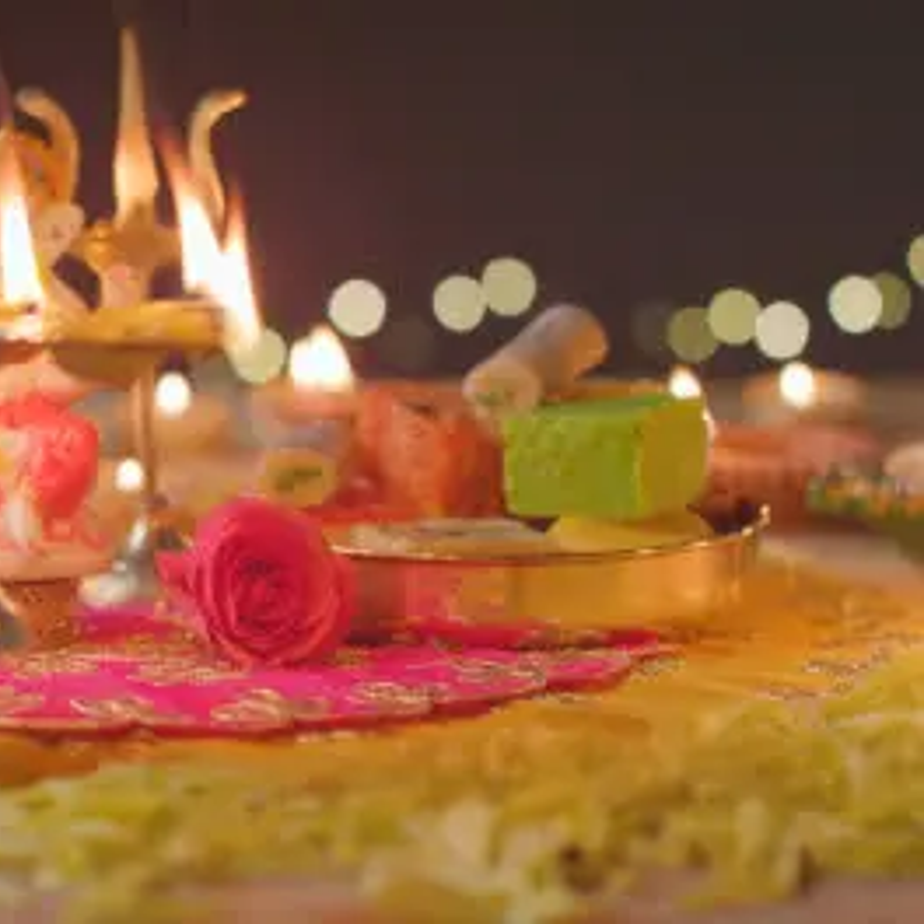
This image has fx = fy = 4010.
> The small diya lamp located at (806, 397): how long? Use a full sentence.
A ruler laid along the small diya lamp located at (806, 397) would read about 46 mm.
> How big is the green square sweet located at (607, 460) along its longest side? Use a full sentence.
The object referred to as the green square sweet located at (607, 460) is roughly 56 mm long.
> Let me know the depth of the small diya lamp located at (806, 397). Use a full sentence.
Measured from the camera, the small diya lamp located at (806, 397) is 1483 mm away.
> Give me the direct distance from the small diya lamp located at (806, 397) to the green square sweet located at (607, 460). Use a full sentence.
A string stretched from the small diya lamp located at (806, 397) to the green square sweet located at (607, 460) would measure 389 mm.
